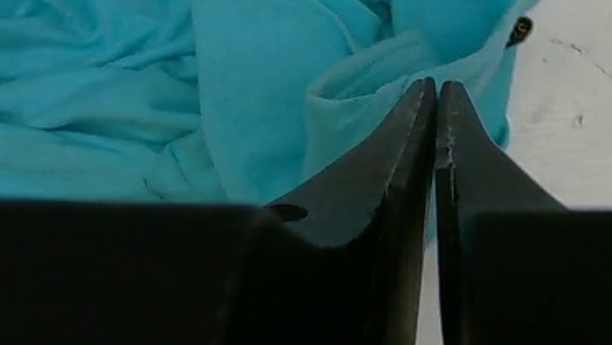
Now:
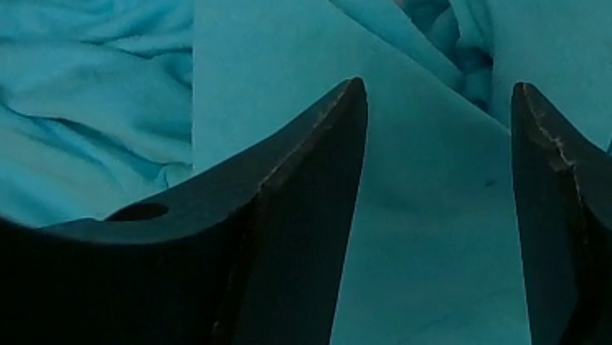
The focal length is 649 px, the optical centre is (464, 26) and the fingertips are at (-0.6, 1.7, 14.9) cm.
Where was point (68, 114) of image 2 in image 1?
[84, 119]
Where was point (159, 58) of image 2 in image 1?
[152, 66]
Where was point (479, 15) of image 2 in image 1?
out of view
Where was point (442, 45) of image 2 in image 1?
[364, 2]
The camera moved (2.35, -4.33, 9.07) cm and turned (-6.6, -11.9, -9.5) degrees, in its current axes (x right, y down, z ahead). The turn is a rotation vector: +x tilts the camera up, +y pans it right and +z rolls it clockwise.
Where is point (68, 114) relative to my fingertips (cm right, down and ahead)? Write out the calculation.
Same point in image 1: (84, 119)
Lens distortion: small
With the camera's turn undone = (84, 119) rotated by (6.6, 11.9, 9.5) degrees = (245, -9)
Disparity in x = 245 - 68 = 177 px
Pixels from centre = 245 - 464 = -219 px
Depth = (focal length × move right - pixels from centre × move ahead) / disparity = (649 × 2.35 - (-219) × 9.07) / 177 = (1525.15 - (-1986.33)) / 177 = 3511.48 / 177 = 19.8 cm
Right of the camera ≈ -12.2 cm
Down from the camera ≈ 2.7 cm
From the fingertips = (right, down, depth) - fingertips = (-12.2, 2.7, 19.8) - (-0.6, 1.7, 14.9) = (-11.6, 1.0, 4.9) cm
Between the fingers? no
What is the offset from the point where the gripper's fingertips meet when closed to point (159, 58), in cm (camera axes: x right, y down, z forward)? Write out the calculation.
Same point in image 1: (152, 66)
Lens distortion: small
With the camera's turn undone = (152, 66) rotated by (6.6, 11.9, 9.5) degrees = (308, -47)
Disparity in x = 308 - 159 = 149 px
Pixels from centre = 308 - 464 = -156 px
Depth = (focal length × move right - pixels from centre × move ahead) / disparity = (649 × 2.35 - (-156) × 9.07) / 149 = (1525.15 - (-1414.92)) / 149 = 2940.07 / 149 = 19.7 cm
Right of the camera = (x - centre x) × depth / focal length = (159 - 464) × 19.7 / 649 = -9.3 cm
Down from the camera = (y - centre y) × depth / focal length = (58 - 26) × 19.7 / 649 = 1.0 cm
From the fingertips = (right, down, depth) - fingertips = (-9.3, 1.0, 19.7) - (-0.6, 1.7, 14.9) = (-8.7, -0.7, 4.8) cm
Between the fingers? no
